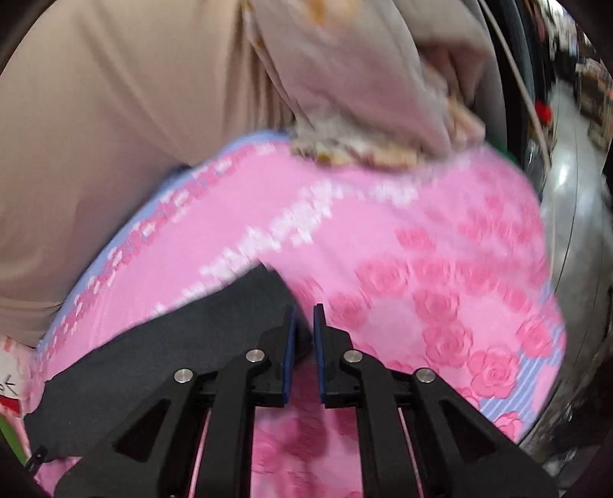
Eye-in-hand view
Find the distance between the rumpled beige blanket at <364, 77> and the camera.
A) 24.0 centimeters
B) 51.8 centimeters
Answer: A) 24.0 centimeters
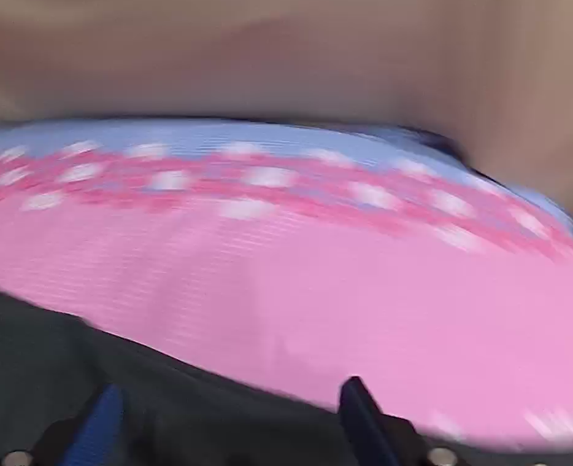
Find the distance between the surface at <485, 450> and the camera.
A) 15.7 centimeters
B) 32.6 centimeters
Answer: A) 15.7 centimeters
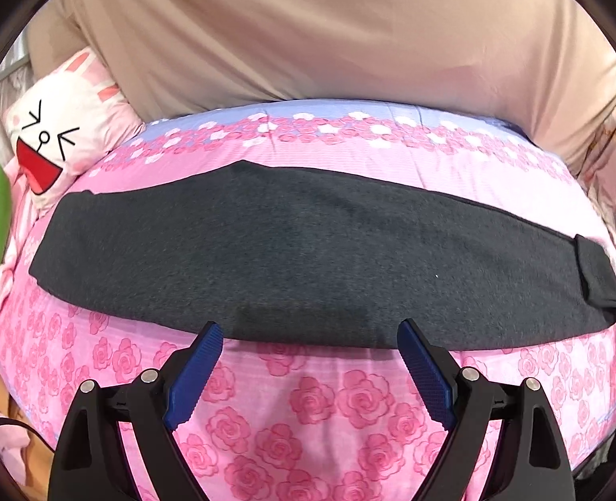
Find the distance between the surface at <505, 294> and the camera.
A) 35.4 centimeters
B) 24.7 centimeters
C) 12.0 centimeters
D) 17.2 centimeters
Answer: D) 17.2 centimeters
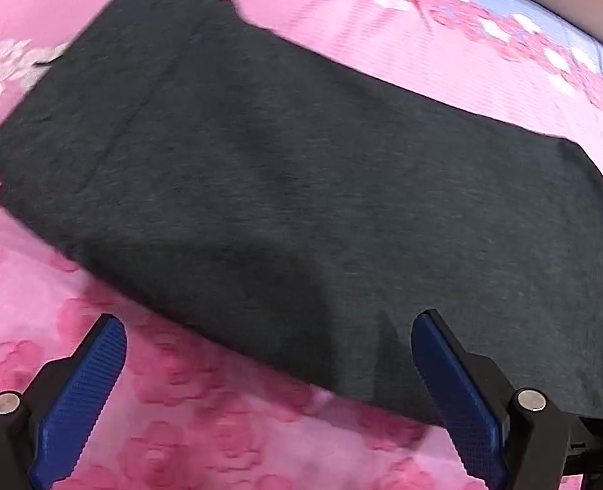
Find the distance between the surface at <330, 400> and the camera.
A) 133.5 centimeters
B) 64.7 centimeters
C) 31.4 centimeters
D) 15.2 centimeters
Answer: D) 15.2 centimeters
